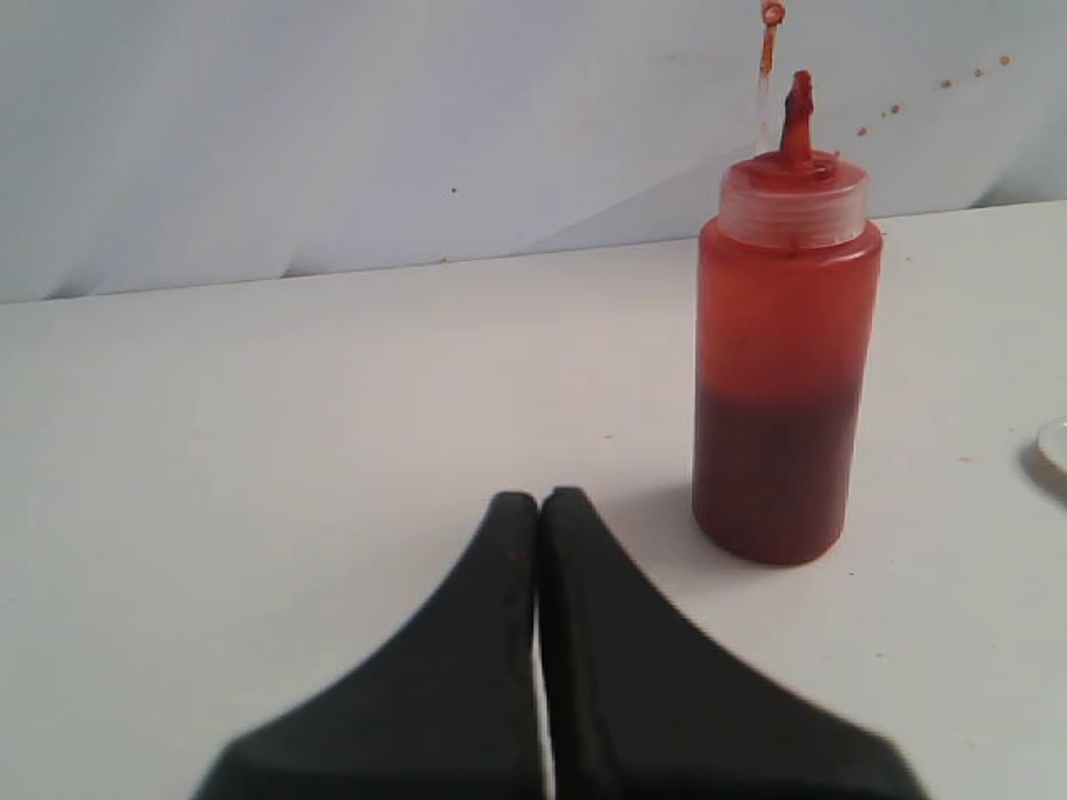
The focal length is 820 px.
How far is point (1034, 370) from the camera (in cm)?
48.8
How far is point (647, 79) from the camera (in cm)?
64.9
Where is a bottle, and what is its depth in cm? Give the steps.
Pixel: (781, 335)
Edges: (698, 310), (872, 326)
Size in the image = √((872 - 698)² + (326 - 310)²) = 175 px
Actual size ≈ 6.7 cm
Distance = focal length · actual size / size in the image = 820 · 6.7 / 175 = 31.4 cm
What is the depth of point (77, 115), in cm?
60.0
